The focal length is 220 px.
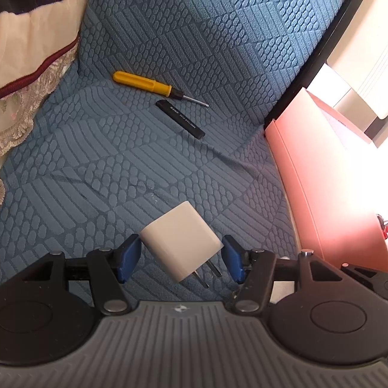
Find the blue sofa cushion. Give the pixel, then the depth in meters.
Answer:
[110, 167], 0.234 meters

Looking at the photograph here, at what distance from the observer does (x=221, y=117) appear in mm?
374

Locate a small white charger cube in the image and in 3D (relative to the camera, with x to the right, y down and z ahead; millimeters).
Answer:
[179,239], at (-8, 26, 127)

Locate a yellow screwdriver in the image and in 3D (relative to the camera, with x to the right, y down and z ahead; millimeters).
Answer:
[144,82], at (-78, -176, 316)

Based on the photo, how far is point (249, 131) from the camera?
390 mm

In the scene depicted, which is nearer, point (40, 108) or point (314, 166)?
point (40, 108)

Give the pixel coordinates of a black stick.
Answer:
[181, 120]

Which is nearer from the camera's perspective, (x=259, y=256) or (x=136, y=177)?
(x=259, y=256)

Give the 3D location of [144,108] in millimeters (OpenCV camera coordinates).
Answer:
(-72, -125, 304)

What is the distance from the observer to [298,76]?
0.331 m

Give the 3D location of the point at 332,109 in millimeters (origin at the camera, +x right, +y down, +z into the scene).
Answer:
(279, -166, 363)

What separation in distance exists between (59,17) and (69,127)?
14.9 cm

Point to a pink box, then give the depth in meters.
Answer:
[301, 179], 0.315 meters

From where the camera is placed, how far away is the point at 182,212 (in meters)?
0.134

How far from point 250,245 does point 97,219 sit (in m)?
0.177

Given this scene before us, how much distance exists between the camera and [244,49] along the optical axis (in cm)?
30.0

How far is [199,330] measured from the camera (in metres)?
0.052

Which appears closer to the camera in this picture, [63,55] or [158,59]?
[63,55]

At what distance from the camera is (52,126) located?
222 millimetres

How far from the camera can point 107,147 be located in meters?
0.245

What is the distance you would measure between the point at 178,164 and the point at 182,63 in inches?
7.06

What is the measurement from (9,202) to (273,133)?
0.415m
